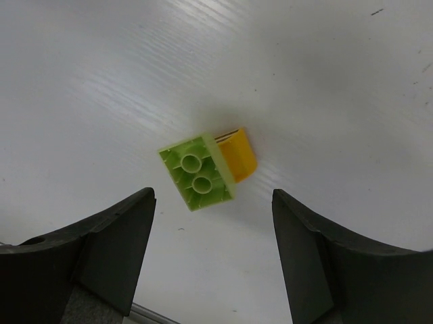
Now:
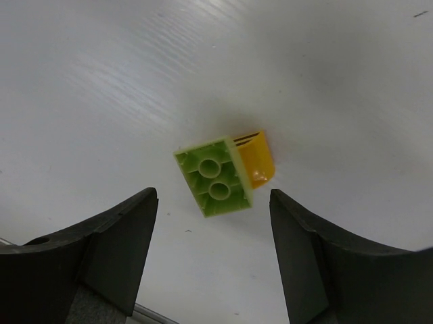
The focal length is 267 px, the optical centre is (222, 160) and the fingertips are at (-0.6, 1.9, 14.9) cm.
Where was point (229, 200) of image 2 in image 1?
[211, 193]
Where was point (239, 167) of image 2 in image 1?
[219, 161]
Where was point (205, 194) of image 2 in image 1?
[190, 188]
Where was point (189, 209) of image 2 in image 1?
[181, 205]
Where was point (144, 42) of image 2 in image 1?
[129, 52]
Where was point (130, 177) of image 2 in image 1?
[124, 178]
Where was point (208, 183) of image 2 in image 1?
[191, 178]
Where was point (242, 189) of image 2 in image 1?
[223, 182]
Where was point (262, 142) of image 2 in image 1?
[243, 138]
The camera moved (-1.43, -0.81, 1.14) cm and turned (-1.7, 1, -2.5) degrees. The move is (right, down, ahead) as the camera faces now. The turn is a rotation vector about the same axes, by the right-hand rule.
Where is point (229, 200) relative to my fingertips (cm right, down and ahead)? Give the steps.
Same point in image 1: (211, 193)
Lens distortion: small
Without the rotation = (211, 193) rotated by (1.7, -1, 2.5) degrees = (205, 184)
Disparity in x = 205 - 229 = -24 px
Pixels from centre = 205 - 222 = -17 px
Depth = (focal length * move right - pixels from centre * move ahead) / disparity = (267 * (-1.43) - (-17) * 1.14) / (-24) = (-381.81 - (-19.38)) / (-24) = -362.43 / (-24) = 15.1 cm
Right of the camera = (x - centre x) * depth / focal length = (229 - 222) * 15.1 / 267 = 0.4 cm
Down from the camera = (y - centre y) * depth / focal length = (200 - 160) * 15.1 / 267 = 2.3 cm
From the fingertips = (right, down, depth) - fingertips = (0.4, 2.3, 15.1) - (-0.6, 1.9, 14.9) = (1.0, 0.4, 0.2) cm
Between the fingers? yes
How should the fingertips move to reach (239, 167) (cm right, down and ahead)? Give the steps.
Same point in image 1: (219, 161)
Lens distortion: small
Without the rotation = (219, 161) rotated by (1.7, -1, 2.5) degrees = (214, 153)
Disparity in x = 214 - 239 = -25 px
Pixels from centre = 214 - 222 = -8 px
Depth = (focal length * move right - pixels from centre * move ahead) / disparity = (267 * (-1.43) - (-8) * 1.14) / (-25) = (-381.81 - (-9.12)) / (-25) = -372.69 / (-25) = 14.9 cm
Right of the camera = (x - centre x) * depth / focal length = (239 - 222) * 14.9 / 267 = 0.9 cm
Down from the camera = (y - centre y) * depth / focal length = (167 - 160) * 14.9 / 267 = 0.4 cm
From the fingertips = (right, down, depth) - fingertips = (0.9, 0.4, 14.9) - (-0.6, 1.9, 14.9) = (1.5, -1.5, 0.0) cm
Between the fingers? maybe
